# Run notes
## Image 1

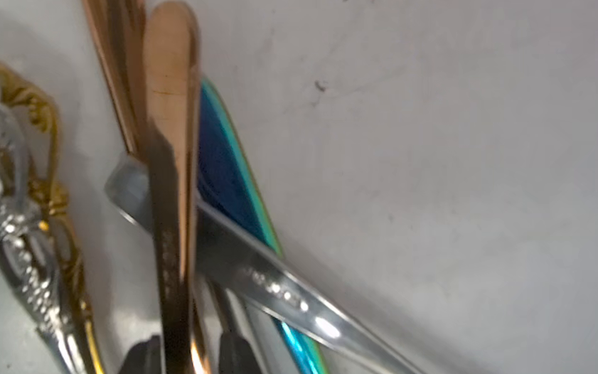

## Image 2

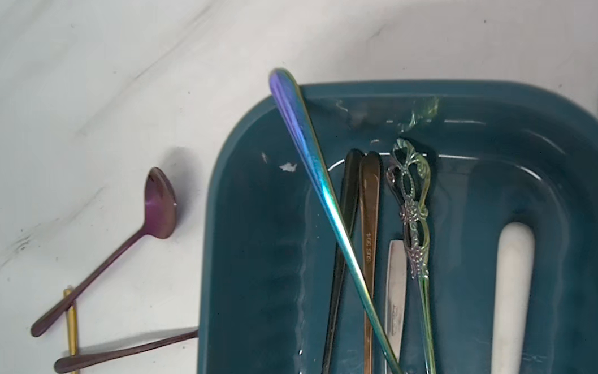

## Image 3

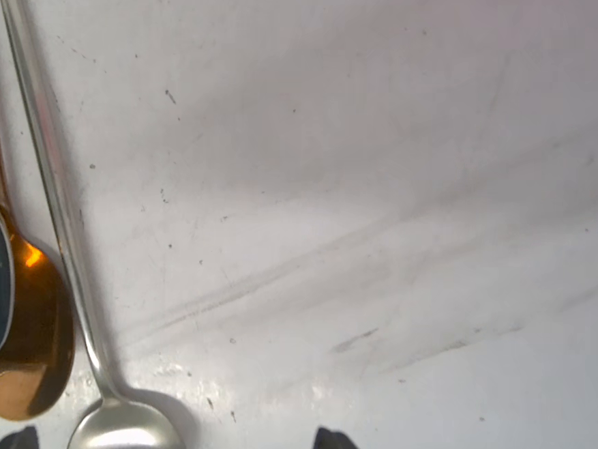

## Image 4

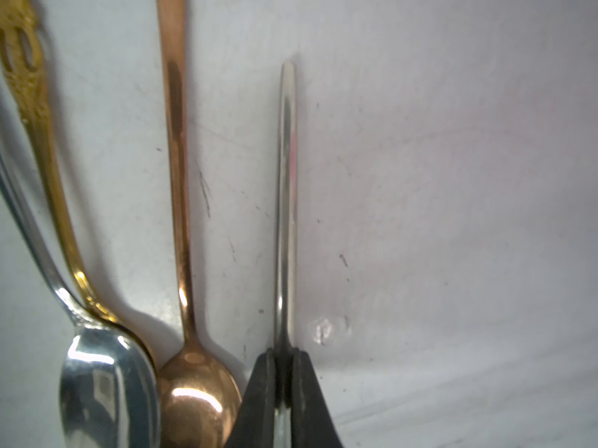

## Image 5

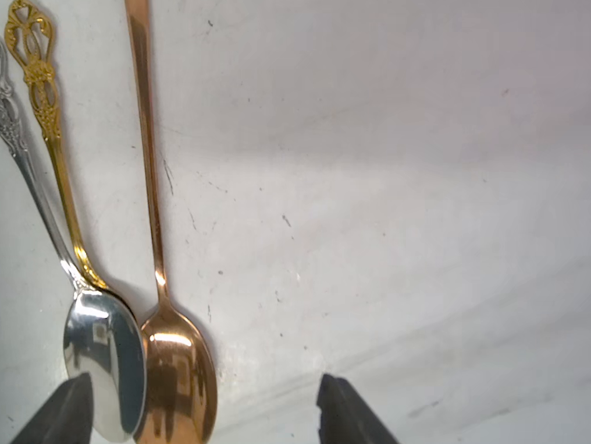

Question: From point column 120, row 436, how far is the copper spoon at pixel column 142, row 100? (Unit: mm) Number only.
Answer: 140

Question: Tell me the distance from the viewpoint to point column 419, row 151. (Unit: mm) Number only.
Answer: 170

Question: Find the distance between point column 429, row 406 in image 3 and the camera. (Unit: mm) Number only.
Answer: 180

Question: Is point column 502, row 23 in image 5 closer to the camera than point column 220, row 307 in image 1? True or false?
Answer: False.

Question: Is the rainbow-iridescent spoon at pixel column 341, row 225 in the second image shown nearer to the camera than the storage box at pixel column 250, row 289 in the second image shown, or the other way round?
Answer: rainbow-iridescent spoon

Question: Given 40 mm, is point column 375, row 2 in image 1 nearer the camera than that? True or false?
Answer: False.

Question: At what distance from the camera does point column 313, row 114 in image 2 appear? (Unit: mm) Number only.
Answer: 170

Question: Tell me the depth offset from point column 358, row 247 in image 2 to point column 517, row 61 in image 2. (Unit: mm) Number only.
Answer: -38

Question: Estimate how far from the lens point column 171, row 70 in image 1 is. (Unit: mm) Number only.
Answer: 83

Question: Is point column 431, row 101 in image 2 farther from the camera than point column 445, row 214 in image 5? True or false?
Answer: False.

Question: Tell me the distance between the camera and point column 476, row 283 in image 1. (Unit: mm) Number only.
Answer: 122

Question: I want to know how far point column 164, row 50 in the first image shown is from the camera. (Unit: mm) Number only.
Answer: 82

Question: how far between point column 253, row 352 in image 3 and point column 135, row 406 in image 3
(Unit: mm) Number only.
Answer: 47

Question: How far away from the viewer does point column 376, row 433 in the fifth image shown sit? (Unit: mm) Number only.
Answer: 85

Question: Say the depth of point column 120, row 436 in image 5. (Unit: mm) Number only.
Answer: 174

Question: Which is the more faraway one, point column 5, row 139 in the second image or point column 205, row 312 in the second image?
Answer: point column 5, row 139 in the second image

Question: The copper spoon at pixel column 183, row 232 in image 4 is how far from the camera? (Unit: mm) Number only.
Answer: 81

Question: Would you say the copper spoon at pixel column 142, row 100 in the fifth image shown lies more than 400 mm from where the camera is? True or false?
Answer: False.

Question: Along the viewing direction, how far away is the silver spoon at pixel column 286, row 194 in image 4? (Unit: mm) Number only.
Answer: 83

